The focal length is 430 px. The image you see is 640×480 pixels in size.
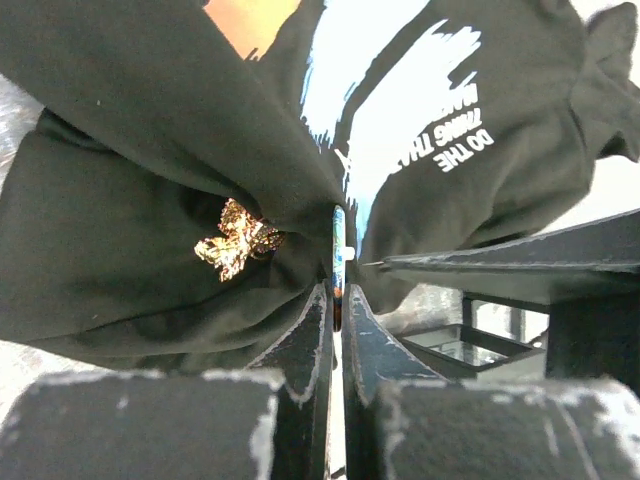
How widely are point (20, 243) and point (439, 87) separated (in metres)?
0.237

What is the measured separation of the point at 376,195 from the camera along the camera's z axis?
0.244 m

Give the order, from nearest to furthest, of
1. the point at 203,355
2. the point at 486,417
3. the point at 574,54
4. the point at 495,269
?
1. the point at 486,417
2. the point at 495,269
3. the point at 203,355
4. the point at 574,54

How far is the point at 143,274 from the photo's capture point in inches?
7.07

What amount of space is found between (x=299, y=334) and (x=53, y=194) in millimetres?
114

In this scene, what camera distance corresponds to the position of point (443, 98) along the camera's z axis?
0.274m

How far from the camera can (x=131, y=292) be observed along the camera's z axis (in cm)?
17.6

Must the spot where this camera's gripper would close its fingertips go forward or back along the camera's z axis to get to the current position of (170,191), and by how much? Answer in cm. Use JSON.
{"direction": "forward", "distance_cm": 3.5}

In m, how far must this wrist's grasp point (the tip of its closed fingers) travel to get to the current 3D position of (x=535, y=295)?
0.076

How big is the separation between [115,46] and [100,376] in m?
0.138

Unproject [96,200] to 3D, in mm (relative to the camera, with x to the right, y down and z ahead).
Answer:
(-84, -15, 168)

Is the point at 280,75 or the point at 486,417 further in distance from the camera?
the point at 280,75

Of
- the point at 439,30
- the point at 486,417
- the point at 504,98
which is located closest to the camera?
the point at 486,417

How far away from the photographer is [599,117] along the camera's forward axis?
0.363 m

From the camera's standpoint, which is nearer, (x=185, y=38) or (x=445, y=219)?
(x=185, y=38)

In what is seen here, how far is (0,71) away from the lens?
0.483ft

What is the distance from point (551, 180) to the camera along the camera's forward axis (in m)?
0.334

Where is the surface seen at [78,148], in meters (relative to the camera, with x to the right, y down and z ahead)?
(-0.089, -0.034, 0.164)

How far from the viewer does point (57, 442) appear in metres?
0.032

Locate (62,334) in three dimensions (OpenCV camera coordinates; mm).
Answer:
(-92, 34, 159)

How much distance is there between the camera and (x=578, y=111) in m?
0.353

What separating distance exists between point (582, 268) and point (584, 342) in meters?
0.042

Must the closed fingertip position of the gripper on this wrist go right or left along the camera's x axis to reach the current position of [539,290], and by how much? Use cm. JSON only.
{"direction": "right", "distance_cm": 7.2}

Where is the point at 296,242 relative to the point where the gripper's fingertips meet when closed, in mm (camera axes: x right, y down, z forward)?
(-17, -18, 38)

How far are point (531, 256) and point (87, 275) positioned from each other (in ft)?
0.517

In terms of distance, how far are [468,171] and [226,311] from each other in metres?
0.182

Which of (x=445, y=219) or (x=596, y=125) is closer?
(x=445, y=219)
